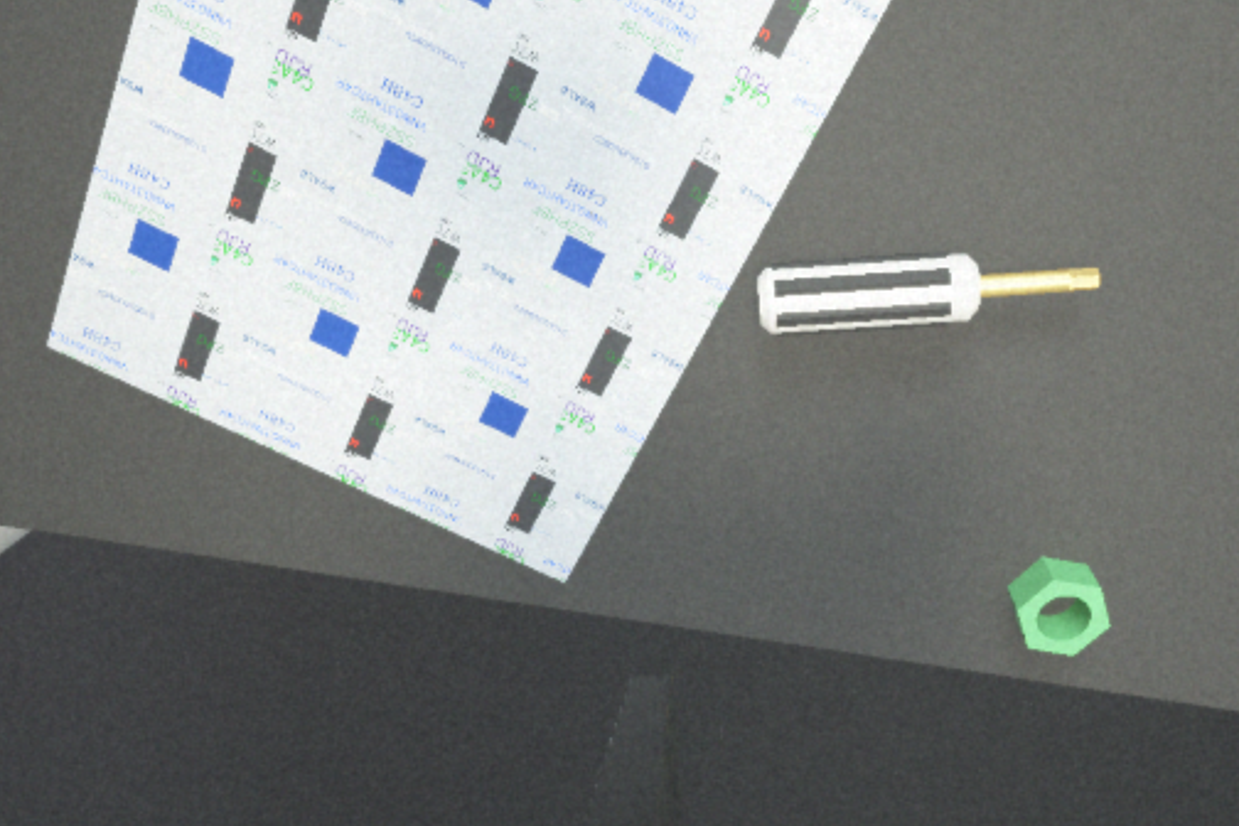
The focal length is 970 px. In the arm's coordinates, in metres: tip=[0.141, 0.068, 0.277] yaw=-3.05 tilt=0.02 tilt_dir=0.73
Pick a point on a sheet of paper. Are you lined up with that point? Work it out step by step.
Sheet of paper: at (473, 141)
Spot straight below the gripper: (823, 224)
Error right in the picture ~ -0.118 m
Error up in the picture ~ 0.032 m
Picture right, in the arm's axes = (cos(yaw), sin(yaw)) = (cos(-3.05), sin(-3.05)) = (-0.996, -0.091)
Picture up, in the arm's axes = (-sin(yaw), cos(yaw)) = (0.091, -0.996)
Move = error right * picture right + error up * picture up = -0.118 * (-0.996, -0.091) + 0.032 * (0.091, -0.996) = (0.120, -0.021) m
Goal = tip + move = (0.141, 0.068) + (0.120, -0.021) = (0.261, 0.047) m
Length of the move = sqrt(0.120**2 + (-0.021)**2) = 0.122 m
Lined up (within 0.02 m)? 0.122 >= 0.02, so no
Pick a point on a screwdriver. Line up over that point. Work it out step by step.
Screwdriver: at (893, 291)
Spot straight below the gripper: (823, 224)
Error right in the picture ~ 0.021 m
Error up in the picture ~ -0.018 m
Picture right, in the arm's axes = (cos(yaw), sin(yaw)) = (cos(-3.05), sin(-3.05)) = (-0.996, -0.091)
Picture up, in the arm's axes = (-sin(yaw), cos(yaw)) = (0.091, -0.996)
Move = error right * picture right + error up * picture up = 0.021 * (-0.996, -0.091) + (-0.018) * (0.091, -0.996) = (-0.023, 0.016) m
Goal = tip + move = (0.141, 0.068) + (-0.023, 0.016) = (0.118, 0.084) m
Length of the move = sqrt((-0.023)**2 + 0.016**2) = 0.028 m
Lined up to begin with (within 0.02 m)? 0.028 >= 0.02, so no
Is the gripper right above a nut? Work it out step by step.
Nut: at (1065, 623)
Spot straight below the gripper: (823, 224)
Error right in the picture ~ 0.097 m
Error up in the picture ~ -0.162 m
Picture right, in the arm's axes = (cos(yaw), sin(yaw)) = (cos(-3.05), sin(-3.05)) = (-0.996, -0.091)
Picture up, in the arm's axes = (-sin(yaw), cos(yaw)) = (0.091, -0.996)
Move = error right * picture right + error up * picture up = 0.097 * (-0.996, -0.091) + (-0.162) * (0.091, -0.996) = (-0.111, 0.153) m
Goal = tip + move = (0.141, 0.068) + (-0.111, 0.153) = (0.030, 0.221) m
Length of the move = sqrt((-0.111)**2 + 0.153**2) = 0.189 m
Lined up (within 0.02 m)? 0.189 >= 0.02, so no
